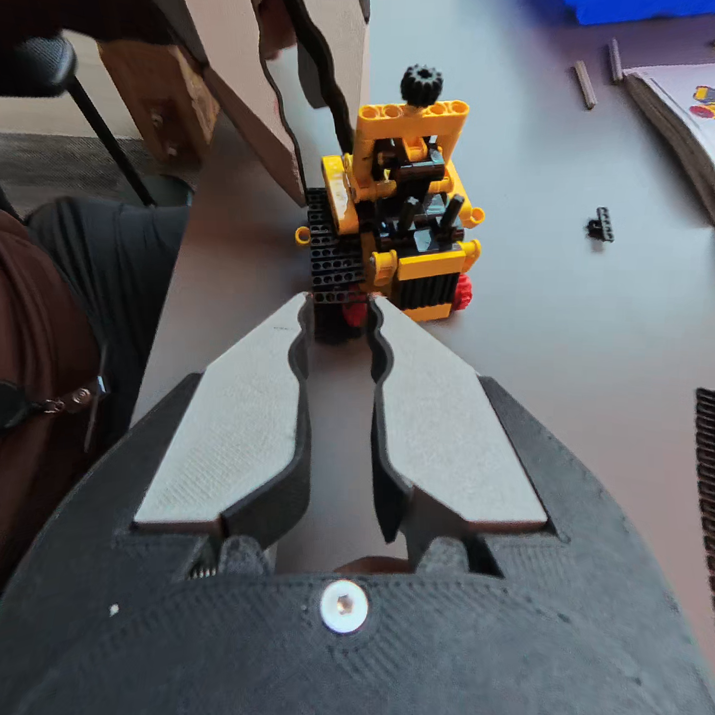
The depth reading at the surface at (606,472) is 164 mm.
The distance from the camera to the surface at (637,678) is 48 mm.
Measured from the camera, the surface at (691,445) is 170 mm away.
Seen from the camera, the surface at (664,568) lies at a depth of 154 mm.
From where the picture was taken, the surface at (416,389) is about 92 mm away.
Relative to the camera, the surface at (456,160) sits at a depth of 217 mm.
